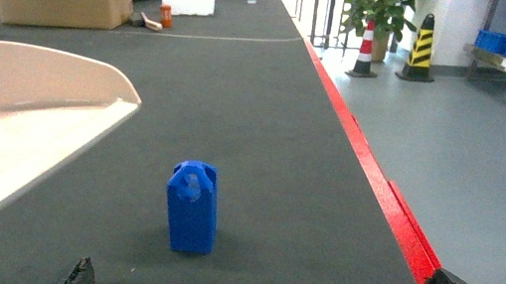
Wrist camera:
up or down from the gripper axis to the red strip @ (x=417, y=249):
Down.
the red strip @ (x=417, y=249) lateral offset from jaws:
20.5cm to the right.
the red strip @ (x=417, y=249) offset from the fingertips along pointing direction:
26.5cm.
